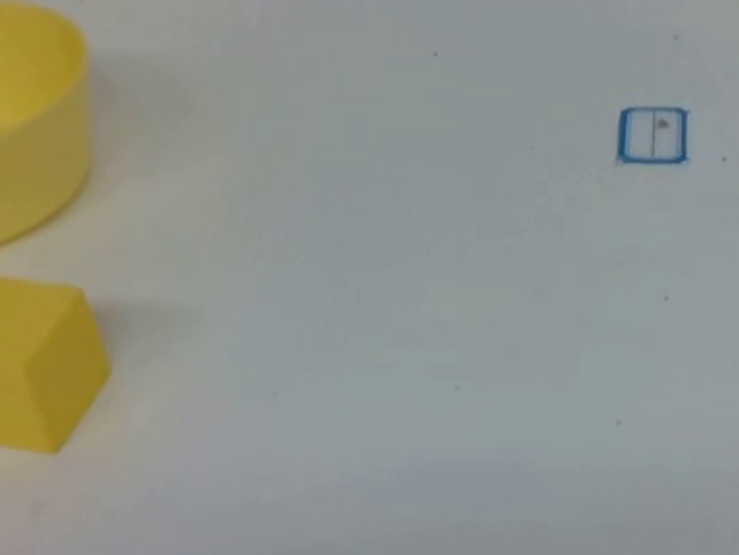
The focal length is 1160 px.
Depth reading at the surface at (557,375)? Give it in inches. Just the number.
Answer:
14.6
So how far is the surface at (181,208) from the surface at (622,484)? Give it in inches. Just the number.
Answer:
8.4
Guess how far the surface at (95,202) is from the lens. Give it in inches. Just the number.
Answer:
18.5
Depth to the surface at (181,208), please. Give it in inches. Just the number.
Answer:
18.2
